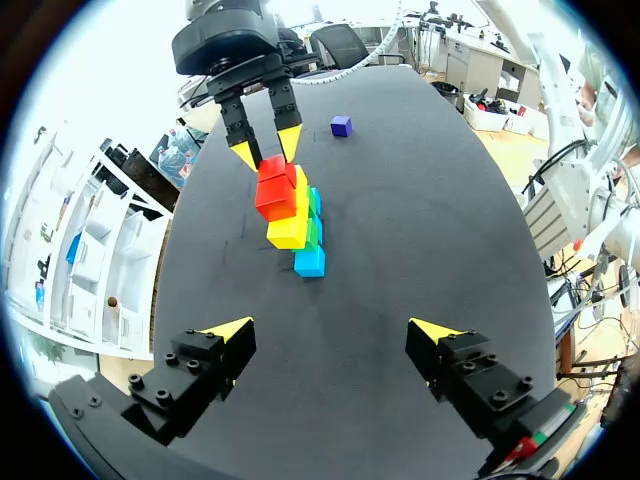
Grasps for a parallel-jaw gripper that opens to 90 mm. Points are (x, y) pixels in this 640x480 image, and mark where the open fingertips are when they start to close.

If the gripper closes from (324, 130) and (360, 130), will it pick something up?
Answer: Yes

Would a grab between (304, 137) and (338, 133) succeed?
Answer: No

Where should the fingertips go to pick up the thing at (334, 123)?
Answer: [[329, 128], [355, 130]]

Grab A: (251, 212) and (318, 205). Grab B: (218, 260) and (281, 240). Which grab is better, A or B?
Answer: A

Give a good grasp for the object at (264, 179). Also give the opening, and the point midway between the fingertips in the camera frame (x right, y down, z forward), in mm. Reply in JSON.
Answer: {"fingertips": [[254, 209], [315, 200]], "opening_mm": 69, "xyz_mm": [-48, -41, 210]}

